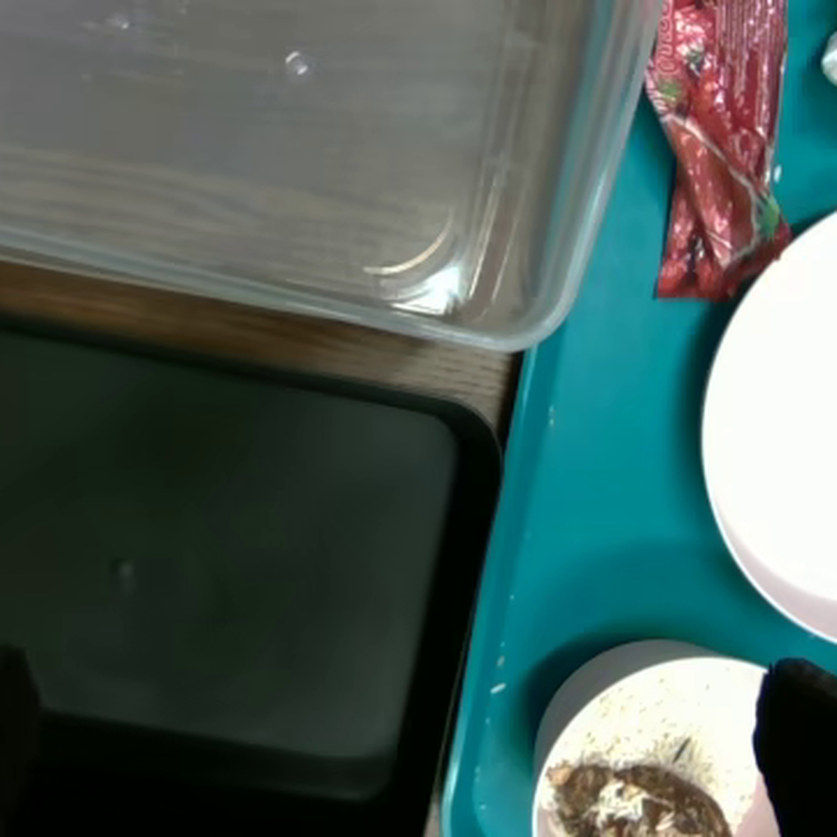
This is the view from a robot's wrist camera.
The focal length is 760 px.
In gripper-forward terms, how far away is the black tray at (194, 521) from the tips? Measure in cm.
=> 19cm
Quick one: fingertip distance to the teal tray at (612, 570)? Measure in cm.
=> 24cm
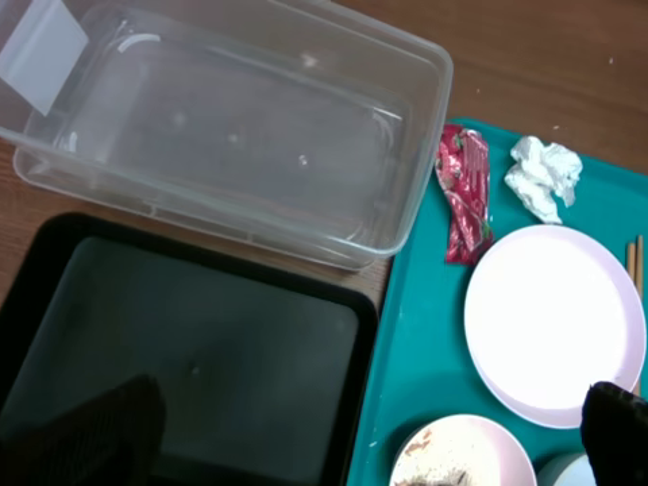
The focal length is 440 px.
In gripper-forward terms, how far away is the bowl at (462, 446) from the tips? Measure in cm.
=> 19cm
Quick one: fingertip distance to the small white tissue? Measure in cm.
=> 39cm
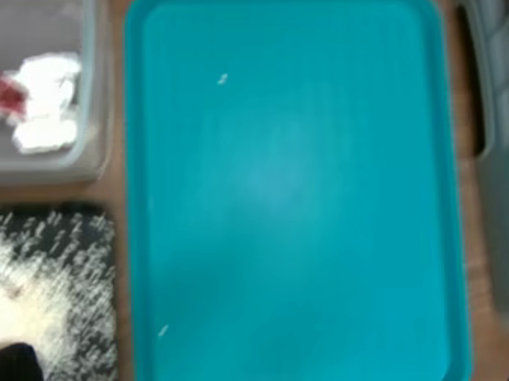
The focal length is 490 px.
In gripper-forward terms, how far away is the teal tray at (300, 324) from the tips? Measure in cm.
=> 28cm
